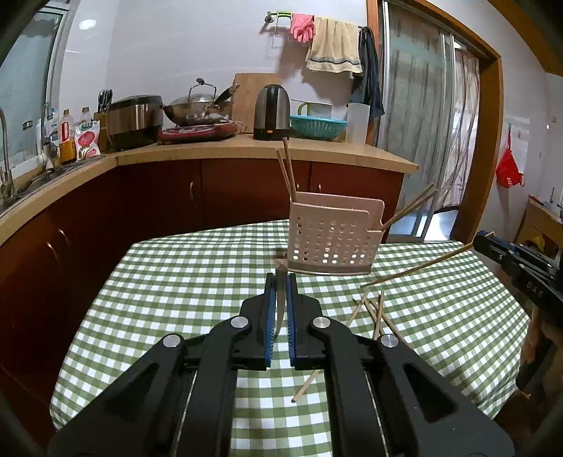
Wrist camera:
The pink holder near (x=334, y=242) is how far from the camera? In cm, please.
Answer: From where the picture was taken, the pink holder near (x=334, y=242) is about 38.4cm away.
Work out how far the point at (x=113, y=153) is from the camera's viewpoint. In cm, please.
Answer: From where the picture was taken, the point at (x=113, y=153) is about 66.1cm away.
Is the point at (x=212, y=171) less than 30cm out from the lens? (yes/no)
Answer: No
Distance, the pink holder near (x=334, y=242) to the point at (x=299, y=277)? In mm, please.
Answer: Between the pink holder near (x=334, y=242) and the point at (x=299, y=277), the distance is 96mm.
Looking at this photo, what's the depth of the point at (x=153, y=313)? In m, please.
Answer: The point at (x=153, y=313) is at a depth of 0.295m.
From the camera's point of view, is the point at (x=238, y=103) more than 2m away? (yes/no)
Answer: No
